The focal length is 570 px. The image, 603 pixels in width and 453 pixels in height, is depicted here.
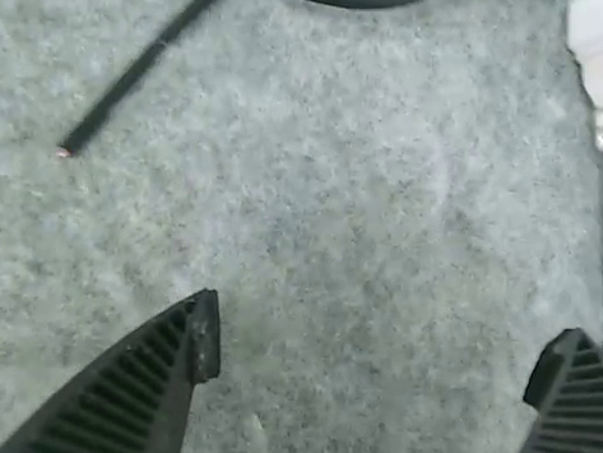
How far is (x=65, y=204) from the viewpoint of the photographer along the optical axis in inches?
5.33

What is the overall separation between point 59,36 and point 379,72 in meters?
0.093

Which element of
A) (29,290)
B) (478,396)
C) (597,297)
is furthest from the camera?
(597,297)

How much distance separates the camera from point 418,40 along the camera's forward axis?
0.188 m

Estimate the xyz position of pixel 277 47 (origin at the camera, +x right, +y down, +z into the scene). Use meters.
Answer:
(-0.007, -0.052, 0.165)

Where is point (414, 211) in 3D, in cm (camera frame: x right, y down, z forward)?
(3.5, -0.5, 18.0)

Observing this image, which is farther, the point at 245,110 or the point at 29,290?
the point at 245,110

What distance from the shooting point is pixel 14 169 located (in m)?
0.131

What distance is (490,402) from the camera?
184 mm

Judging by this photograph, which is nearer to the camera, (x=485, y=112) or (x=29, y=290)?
(x=29, y=290)

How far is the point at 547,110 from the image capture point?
0.211 meters

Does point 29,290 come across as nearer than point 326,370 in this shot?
Yes

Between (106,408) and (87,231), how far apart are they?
0.058 meters

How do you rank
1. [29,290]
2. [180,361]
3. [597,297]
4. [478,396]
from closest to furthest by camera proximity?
[180,361], [29,290], [478,396], [597,297]

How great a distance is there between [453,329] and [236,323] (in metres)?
0.071

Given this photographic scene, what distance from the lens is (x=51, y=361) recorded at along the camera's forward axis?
130 mm

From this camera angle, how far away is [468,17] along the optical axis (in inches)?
7.83

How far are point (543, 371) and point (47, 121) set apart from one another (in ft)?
0.400

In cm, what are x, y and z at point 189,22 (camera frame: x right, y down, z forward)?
(-3.0, -5.5, 15.2)

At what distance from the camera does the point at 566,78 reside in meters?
0.218

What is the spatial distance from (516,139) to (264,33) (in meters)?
0.097

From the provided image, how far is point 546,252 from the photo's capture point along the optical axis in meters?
0.202
